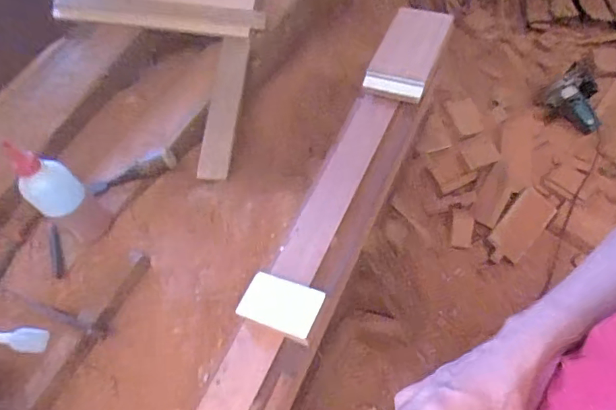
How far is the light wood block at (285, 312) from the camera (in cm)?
75.1
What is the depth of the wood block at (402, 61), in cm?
101.2
